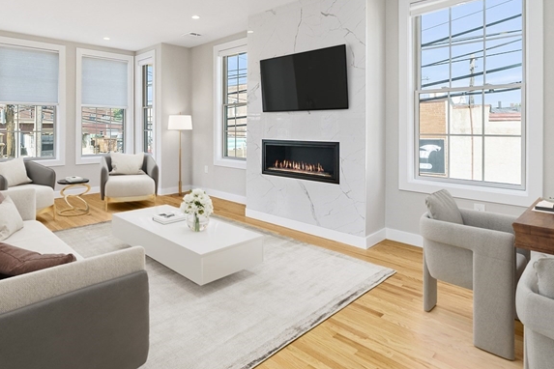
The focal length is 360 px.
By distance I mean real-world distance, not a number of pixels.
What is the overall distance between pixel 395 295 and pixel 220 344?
150 cm

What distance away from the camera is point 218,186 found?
648 centimetres

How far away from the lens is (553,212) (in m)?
2.49

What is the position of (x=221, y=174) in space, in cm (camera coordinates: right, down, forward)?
(-106, -22, 640)

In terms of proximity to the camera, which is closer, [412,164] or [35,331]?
[35,331]

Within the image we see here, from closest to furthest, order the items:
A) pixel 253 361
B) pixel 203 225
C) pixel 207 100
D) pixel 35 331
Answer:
1. pixel 35 331
2. pixel 253 361
3. pixel 203 225
4. pixel 207 100

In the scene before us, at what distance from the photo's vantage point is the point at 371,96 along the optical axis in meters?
4.08

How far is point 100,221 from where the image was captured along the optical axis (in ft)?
14.9

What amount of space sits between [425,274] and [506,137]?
1825mm

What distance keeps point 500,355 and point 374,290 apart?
2.88ft

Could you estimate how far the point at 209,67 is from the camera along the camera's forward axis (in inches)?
247

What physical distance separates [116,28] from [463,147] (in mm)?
4882

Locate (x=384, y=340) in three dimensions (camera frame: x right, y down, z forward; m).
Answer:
(0.60, 0.92, 2.52)

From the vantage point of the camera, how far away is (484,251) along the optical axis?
245 cm

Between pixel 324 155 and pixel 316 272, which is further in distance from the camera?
pixel 324 155

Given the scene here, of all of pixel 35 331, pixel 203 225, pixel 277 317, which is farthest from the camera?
pixel 203 225

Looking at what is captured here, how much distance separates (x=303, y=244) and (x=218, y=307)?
161 centimetres

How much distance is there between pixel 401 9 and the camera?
4052 millimetres

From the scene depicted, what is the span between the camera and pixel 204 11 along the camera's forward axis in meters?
4.45

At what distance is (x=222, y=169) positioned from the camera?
6371 mm

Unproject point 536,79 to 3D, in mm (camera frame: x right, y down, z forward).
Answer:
(2196, -964, 3492)

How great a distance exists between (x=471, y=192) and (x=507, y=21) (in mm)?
1657

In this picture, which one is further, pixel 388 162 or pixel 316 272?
pixel 388 162
